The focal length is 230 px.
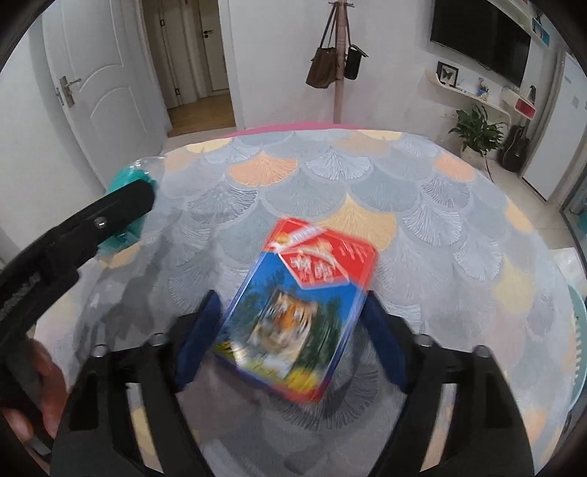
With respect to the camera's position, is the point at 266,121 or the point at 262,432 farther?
the point at 266,121

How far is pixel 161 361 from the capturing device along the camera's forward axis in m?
0.063

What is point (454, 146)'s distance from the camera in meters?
1.515

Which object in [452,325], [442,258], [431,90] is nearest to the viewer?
[452,325]

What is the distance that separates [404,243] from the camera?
0.464ft

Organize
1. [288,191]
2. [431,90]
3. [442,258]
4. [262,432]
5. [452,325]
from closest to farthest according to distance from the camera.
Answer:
[262,432] → [452,325] → [442,258] → [288,191] → [431,90]

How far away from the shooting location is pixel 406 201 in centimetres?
16.1

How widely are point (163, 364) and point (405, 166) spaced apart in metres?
0.225

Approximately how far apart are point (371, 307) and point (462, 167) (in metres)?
0.199

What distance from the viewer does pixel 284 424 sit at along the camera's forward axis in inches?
3.32

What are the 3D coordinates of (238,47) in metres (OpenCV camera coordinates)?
(-0.352, -1.221, 1.026)

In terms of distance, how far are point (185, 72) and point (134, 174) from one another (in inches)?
122.05

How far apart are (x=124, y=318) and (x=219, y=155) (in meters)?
0.168

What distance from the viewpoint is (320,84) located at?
3.301 feet

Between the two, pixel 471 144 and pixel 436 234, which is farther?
pixel 471 144

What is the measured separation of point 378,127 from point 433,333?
1760 millimetres

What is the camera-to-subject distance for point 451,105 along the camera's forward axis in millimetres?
1223

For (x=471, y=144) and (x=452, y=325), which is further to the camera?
(x=471, y=144)

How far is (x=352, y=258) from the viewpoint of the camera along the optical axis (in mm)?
112

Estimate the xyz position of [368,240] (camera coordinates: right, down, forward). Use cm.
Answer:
(4.9, 0.1, 14.4)

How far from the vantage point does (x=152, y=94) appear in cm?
139.5

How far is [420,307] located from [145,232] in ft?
0.675

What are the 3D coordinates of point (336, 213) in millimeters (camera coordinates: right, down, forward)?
(30, -18, 158)
